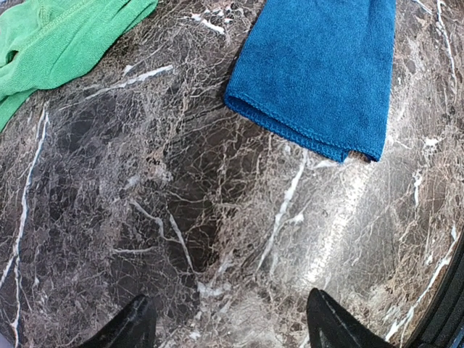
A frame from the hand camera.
From the viewpoint of this photo, the green towel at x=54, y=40 is 0.16 m away.
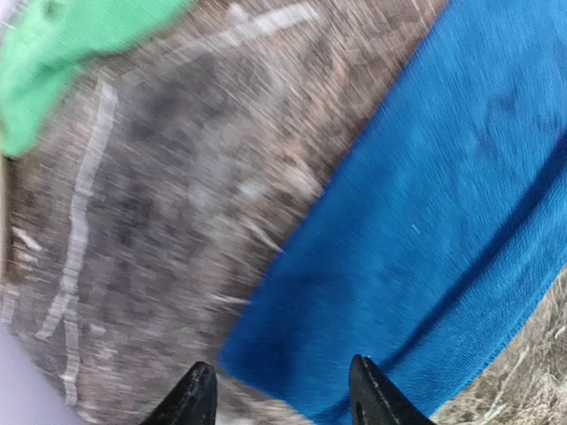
From the viewpoint of this photo, the green towel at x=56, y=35 is 0.13 m away.
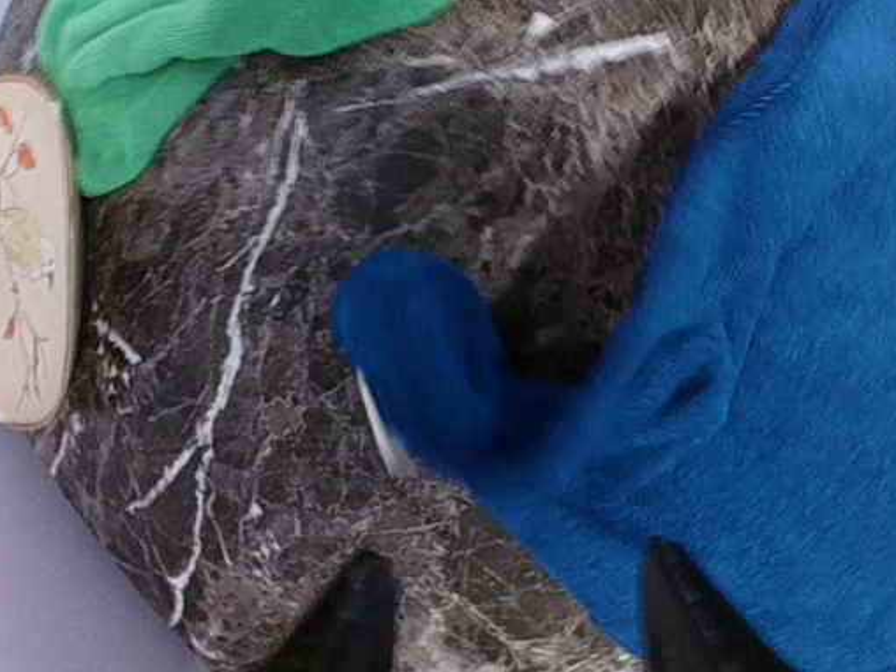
From the viewpoint of this photo, the tan round disc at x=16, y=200 is 0.26 m away.
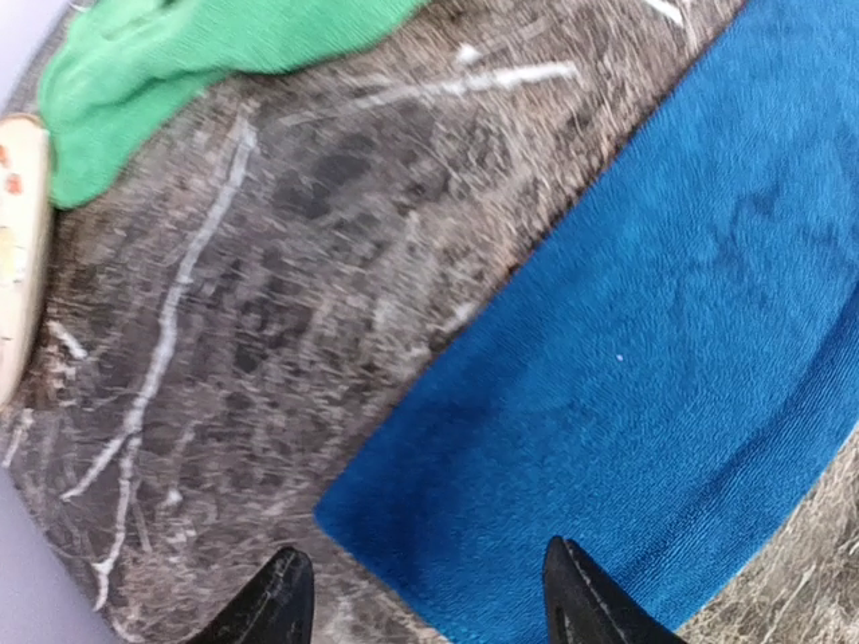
From the viewpoint of this photo, the green towel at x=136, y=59 is 0.15 m away.
